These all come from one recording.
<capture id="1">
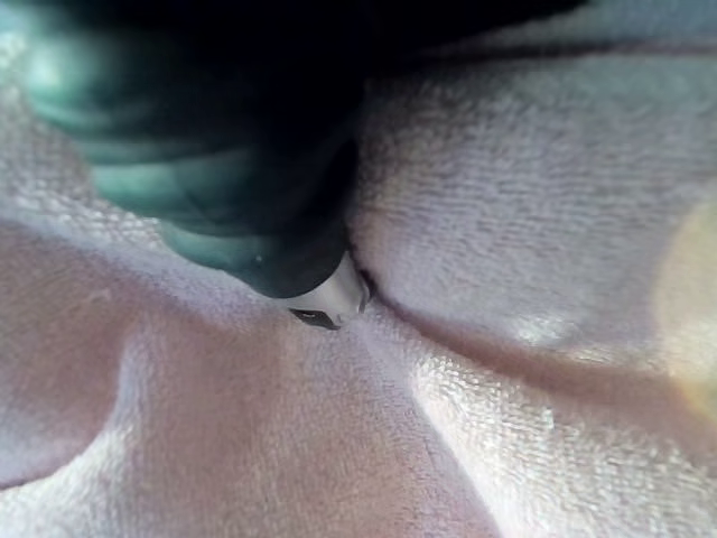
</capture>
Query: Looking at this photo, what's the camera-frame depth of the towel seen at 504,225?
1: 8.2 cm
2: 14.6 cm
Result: 1: 8.2 cm
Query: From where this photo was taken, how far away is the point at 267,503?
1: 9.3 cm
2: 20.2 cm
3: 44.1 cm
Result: 1: 9.3 cm
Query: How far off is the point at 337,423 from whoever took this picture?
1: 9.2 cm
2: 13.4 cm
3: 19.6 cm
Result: 1: 9.2 cm
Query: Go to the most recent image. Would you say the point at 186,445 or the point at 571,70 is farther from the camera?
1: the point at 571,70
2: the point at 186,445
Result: 2: the point at 186,445
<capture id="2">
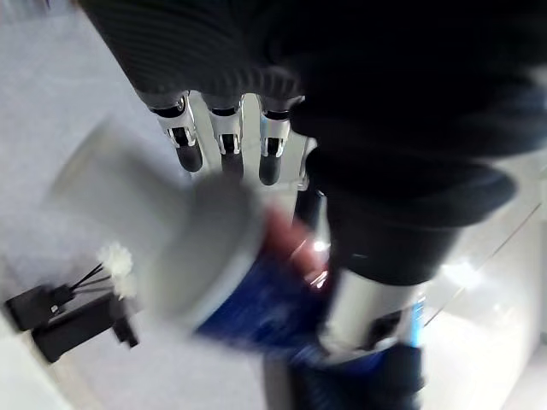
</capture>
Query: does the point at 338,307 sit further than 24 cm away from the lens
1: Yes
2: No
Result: 2: No
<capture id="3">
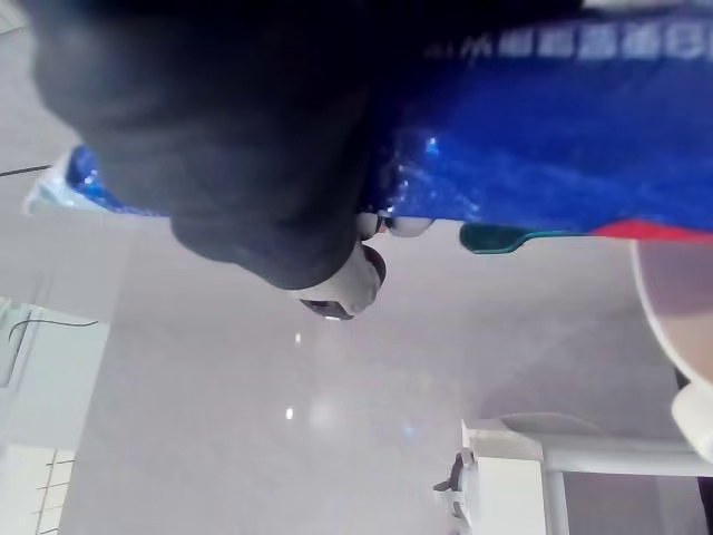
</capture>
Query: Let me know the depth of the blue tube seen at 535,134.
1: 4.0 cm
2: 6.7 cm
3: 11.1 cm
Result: 2: 6.7 cm
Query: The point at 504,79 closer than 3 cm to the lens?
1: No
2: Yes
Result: 1: No
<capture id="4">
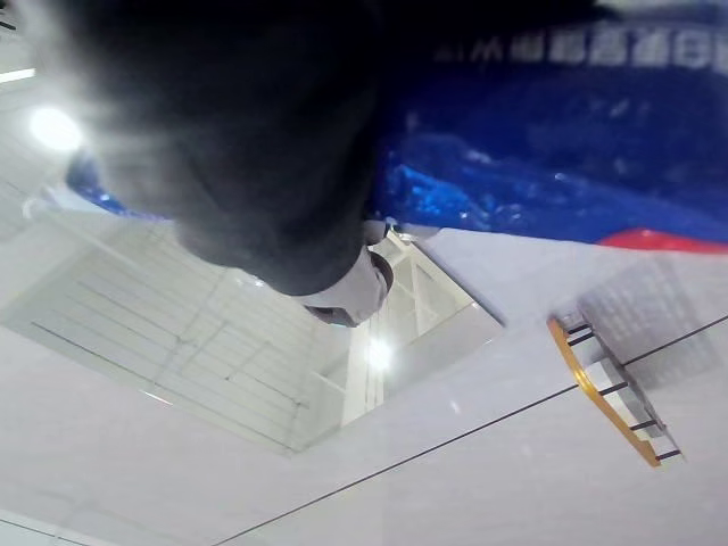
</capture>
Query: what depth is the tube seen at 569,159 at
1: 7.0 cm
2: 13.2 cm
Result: 1: 7.0 cm
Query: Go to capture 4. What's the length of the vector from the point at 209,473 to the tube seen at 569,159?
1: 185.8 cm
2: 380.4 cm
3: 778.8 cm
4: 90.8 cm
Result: 4: 90.8 cm
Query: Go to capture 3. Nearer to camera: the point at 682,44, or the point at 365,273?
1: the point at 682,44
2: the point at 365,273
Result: 1: the point at 682,44
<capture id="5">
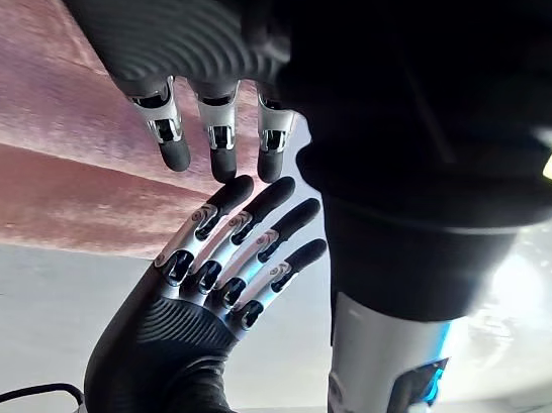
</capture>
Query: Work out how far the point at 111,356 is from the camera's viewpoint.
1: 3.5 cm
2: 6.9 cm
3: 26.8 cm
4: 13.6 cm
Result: 4: 13.6 cm
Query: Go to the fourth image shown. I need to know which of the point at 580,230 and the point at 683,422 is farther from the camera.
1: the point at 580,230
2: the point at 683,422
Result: 2: the point at 683,422
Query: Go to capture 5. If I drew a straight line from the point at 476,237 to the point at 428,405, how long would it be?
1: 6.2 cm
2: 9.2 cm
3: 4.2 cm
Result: 1: 6.2 cm
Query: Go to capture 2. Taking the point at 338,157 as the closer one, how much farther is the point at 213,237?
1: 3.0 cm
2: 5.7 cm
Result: 2: 5.7 cm
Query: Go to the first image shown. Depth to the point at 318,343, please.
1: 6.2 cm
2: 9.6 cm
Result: 2: 9.6 cm
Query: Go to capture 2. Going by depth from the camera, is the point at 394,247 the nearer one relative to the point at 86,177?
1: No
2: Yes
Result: 2: Yes
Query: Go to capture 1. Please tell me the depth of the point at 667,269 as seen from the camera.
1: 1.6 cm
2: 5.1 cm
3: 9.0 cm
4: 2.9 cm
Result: 3: 9.0 cm
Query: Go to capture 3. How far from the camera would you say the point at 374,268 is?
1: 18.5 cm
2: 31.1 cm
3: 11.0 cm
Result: 3: 11.0 cm
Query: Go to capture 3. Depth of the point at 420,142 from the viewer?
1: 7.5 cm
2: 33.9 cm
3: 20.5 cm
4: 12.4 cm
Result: 1: 7.5 cm
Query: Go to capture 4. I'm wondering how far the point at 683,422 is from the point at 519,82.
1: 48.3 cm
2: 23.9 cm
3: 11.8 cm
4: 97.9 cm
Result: 4: 97.9 cm
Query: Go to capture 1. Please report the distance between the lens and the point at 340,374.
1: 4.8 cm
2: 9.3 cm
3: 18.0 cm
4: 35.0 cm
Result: 2: 9.3 cm
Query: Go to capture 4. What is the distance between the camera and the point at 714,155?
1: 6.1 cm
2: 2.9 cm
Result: 1: 6.1 cm
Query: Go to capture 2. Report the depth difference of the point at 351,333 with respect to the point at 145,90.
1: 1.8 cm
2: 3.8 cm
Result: 2: 3.8 cm
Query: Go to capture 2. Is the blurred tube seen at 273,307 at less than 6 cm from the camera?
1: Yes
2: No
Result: 2: No
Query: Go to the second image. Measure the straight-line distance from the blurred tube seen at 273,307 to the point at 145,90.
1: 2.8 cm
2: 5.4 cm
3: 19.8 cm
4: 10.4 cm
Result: 4: 10.4 cm
